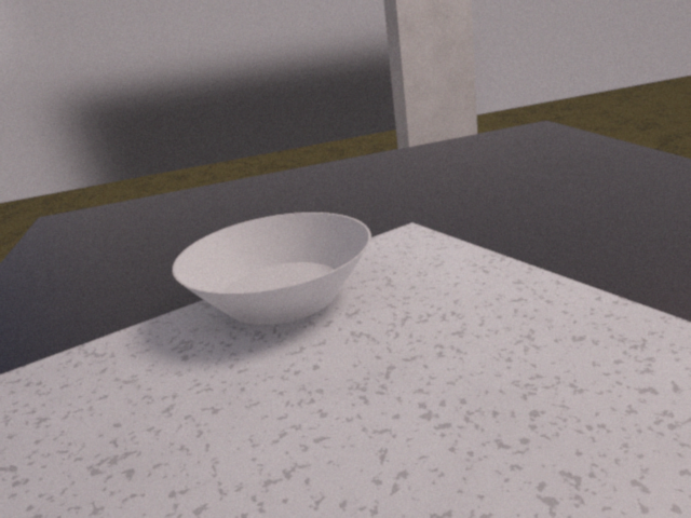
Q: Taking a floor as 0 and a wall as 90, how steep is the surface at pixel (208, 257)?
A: 54 deg
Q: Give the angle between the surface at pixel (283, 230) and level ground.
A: 54 deg
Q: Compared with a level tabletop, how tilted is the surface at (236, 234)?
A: 55 deg
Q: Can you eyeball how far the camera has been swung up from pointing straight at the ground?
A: 67 deg
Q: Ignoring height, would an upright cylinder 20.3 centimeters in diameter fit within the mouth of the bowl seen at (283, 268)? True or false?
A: False
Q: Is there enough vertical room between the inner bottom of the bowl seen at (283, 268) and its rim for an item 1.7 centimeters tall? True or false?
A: True
